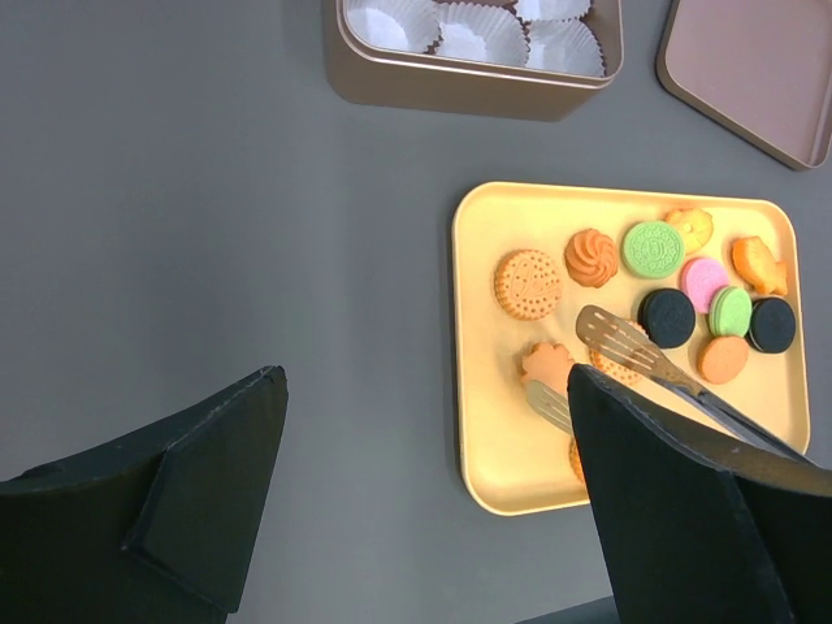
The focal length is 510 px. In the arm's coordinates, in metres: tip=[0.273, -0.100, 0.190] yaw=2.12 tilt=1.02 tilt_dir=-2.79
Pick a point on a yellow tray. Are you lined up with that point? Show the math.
Yellow tray: pixel (515, 462)
Where the gripper would land, going straight down: (340, 376)
Offset right in the picture ≈ 0.119 m
Offset up in the picture ≈ -0.058 m
Picture right, in the arm's axes = (cos(yaw), sin(yaw)) = (cos(2.12), sin(2.12)) = (-0.522, 0.853)
Picture up, in the arm's axes = (-sin(yaw), cos(yaw)) = (-0.853, -0.522)
Move = offset right * picture right + offset up * picture up = 0.119 * (-0.522, 0.853) + (-0.058) * (-0.853, -0.522) = (-0.013, 0.132) m
Target = tip + move = (0.273, -0.100) + (-0.013, 0.132) = (0.260, 0.032) m
Distance to move = sqrt((-0.013)^2 + 0.132^2) = 0.133 m
Lined up (within 0.02 m)? 0.133 >= 0.02, so no
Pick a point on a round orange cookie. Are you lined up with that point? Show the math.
Round orange cookie: pixel (527, 280)
Where the gripper would land, going straight down: (340, 376)
Offset right in the picture ≈ 0.122 m
Offset up in the picture ≈ 0.065 m
Picture right, in the arm's axes = (cos(yaw), sin(yaw)) = (cos(2.12), sin(2.12)) = (-0.522, 0.853)
Picture up, in the arm's axes = (-sin(yaw), cos(yaw)) = (-0.853, -0.522)
Move = offset right * picture right + offset up * picture up = 0.122 * (-0.522, 0.853) + 0.065 * (-0.853, -0.522) = (-0.119, 0.070) m
Target = tip + move = (0.273, -0.100) + (-0.119, 0.070) = (0.154, -0.030) m
Distance to move = sqrt((-0.119)^2 + 0.070^2) = 0.138 m
Lined up (within 0.02 m)? 0.138 >= 0.02, so no
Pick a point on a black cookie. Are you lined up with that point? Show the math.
Black cookie: pixel (772, 330)
Where the gripper would land, going straight down: (340, 376)
Offset right in the picture ≈ 0.344 m
Offset up in the picture ≈ 0.037 m
Picture right, in the arm's axes = (cos(yaw), sin(yaw)) = (cos(2.12), sin(2.12)) = (-0.522, 0.853)
Picture up, in the arm's axes = (-sin(yaw), cos(yaw)) = (-0.853, -0.522)
Move = offset right * picture right + offset up * picture up = 0.344 * (-0.522, 0.853) + 0.037 * (-0.853, -0.522) = (-0.211, 0.274) m
Target = tip + move = (0.273, -0.100) + (-0.211, 0.274) = (0.062, 0.174) m
Distance to move = sqrt((-0.211)^2 + 0.274^2) = 0.346 m
Lined up (within 0.02 m)? 0.346 >= 0.02, so no
